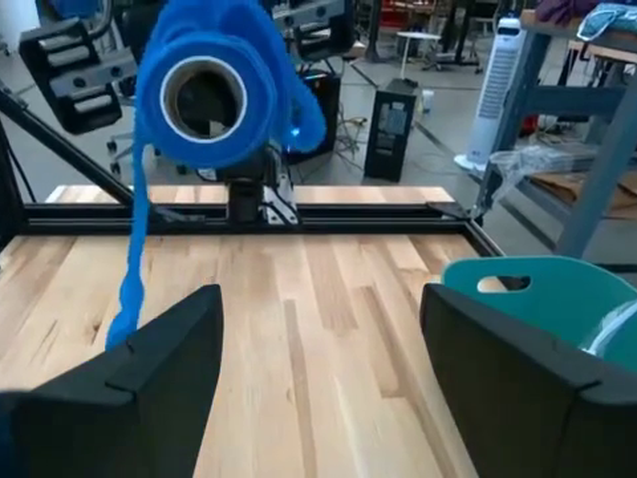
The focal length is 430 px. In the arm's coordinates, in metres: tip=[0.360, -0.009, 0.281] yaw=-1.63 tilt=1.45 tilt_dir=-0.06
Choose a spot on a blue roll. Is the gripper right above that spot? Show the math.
Blue roll: pixel (222, 33)
Spot straight below the gripper: below the picture
Error right in the picture ≈ -0.035 m
Error up in the picture ≈ 0.076 m
Picture right, in the arm's axes = (cos(yaw), sin(yaw)) = (cos(-1.63), sin(-1.63)) = (-0.059, -0.998)
Picture up, in the arm's axes = (-sin(yaw), cos(yaw)) = (0.998, -0.059)
Move = error right × picture right + error up × picture up = -0.035 × (-0.059, -0.998) + 0.076 × (0.998, -0.059) = (0.078, 0.030) m
Target = tip + move = (0.360, -0.009) + (0.078, 0.030) = (0.438, 0.021) m
Distance to move = √(0.078² + 0.030²) = 0.084 m
Lined up (within 0.02 m)? 0.084 ≥ 0.02, so no
